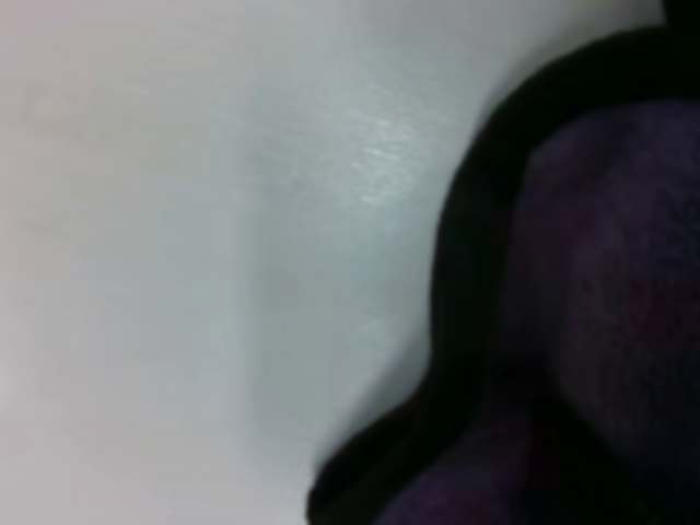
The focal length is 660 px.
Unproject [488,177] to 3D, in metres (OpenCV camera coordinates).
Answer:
(0.023, -0.015, 0.108)

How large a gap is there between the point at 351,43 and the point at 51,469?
10.7 cm

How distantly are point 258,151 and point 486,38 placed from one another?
0.139 ft

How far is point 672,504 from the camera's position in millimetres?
111

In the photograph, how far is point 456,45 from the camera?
0.359ft

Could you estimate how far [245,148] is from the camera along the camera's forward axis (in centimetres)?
11.7

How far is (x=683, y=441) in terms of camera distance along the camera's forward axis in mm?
109

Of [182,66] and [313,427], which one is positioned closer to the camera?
[182,66]

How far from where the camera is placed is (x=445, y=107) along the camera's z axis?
11.2 cm

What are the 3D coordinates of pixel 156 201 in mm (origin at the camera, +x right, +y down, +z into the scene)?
(-34, -12, 122)

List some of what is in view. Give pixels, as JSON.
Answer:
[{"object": "rag", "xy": [613, 275]}]

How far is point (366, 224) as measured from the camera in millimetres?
120

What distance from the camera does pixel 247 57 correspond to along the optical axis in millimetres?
112

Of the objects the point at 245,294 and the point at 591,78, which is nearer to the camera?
the point at 591,78

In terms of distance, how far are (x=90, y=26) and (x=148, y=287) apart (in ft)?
0.154

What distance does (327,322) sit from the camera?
0.415 feet

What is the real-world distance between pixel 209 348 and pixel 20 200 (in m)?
0.044
